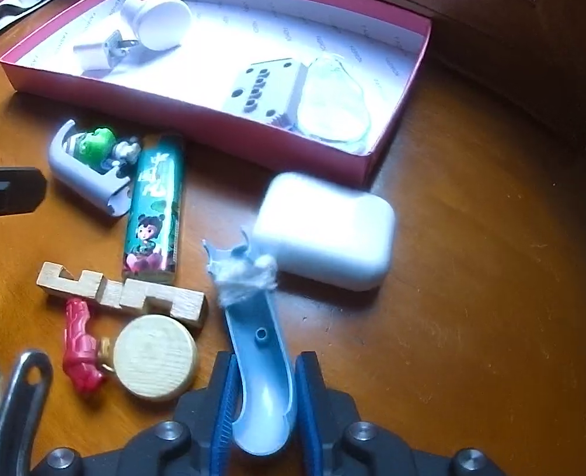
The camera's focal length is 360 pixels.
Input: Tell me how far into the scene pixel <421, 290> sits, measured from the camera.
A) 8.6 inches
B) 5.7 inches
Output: B
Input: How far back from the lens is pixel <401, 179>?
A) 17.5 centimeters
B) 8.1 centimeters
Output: A
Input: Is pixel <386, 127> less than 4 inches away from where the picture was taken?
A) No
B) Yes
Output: A
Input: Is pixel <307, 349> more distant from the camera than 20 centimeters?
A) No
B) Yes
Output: A
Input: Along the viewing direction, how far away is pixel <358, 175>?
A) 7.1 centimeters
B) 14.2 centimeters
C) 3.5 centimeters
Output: B
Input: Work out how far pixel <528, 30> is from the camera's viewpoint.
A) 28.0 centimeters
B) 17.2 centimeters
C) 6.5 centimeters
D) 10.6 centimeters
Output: B
